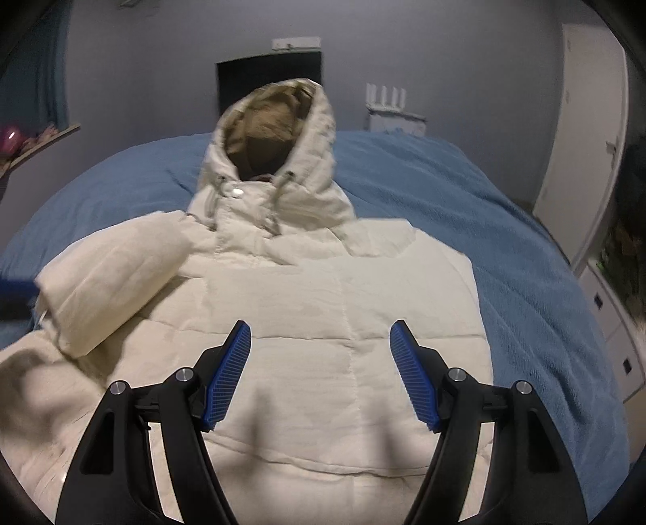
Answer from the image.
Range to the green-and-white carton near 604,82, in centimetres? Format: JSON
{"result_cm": null}
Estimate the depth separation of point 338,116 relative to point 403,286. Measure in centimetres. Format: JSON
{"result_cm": 123.2}
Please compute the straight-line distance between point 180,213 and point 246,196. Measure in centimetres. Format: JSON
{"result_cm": 13.2}
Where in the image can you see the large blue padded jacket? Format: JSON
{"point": null}
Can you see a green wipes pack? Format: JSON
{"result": false}
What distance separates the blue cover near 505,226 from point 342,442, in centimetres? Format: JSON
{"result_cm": 40.1}
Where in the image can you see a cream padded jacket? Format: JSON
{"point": [315, 291]}
